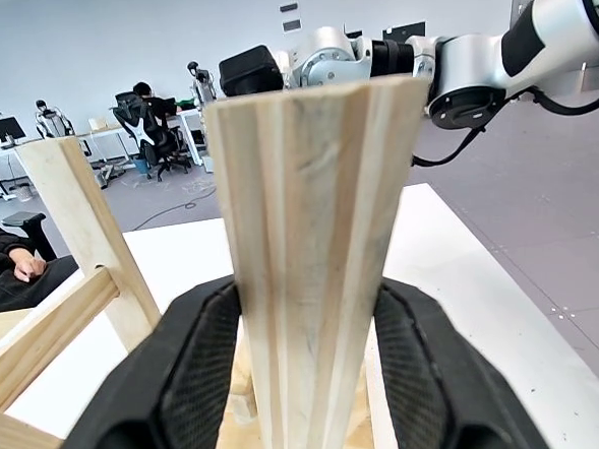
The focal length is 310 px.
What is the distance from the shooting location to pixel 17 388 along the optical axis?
14.3cm

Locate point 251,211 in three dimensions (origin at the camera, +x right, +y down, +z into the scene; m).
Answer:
(-0.011, -0.003, 0.074)

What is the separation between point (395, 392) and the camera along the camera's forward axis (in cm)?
7.3

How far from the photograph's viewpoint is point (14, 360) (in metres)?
0.145

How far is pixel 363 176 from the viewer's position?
69 mm

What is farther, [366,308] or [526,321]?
[526,321]

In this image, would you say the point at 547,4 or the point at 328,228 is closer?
the point at 328,228

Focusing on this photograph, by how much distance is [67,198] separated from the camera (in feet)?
0.615

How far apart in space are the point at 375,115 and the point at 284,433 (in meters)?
0.114

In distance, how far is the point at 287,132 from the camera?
0.214ft

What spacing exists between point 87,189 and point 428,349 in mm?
199

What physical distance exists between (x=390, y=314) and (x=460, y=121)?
0.335 m

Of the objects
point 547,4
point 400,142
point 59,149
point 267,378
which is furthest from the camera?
point 547,4

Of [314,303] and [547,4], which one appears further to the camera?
[547,4]

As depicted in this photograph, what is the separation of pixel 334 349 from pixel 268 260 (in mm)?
37

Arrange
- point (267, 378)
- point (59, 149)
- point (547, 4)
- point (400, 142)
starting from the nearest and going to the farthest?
point (400, 142) < point (267, 378) < point (59, 149) < point (547, 4)

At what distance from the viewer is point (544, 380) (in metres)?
0.236

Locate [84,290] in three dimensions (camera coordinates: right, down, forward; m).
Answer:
(-0.132, 0.041, 0.187)

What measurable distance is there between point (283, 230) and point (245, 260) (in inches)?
0.62

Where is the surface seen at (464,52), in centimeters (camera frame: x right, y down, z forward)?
(15.7, -16.3, 31.3)

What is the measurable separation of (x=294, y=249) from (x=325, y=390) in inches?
2.23

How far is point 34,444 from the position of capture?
135mm

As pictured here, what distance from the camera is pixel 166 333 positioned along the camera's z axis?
64mm
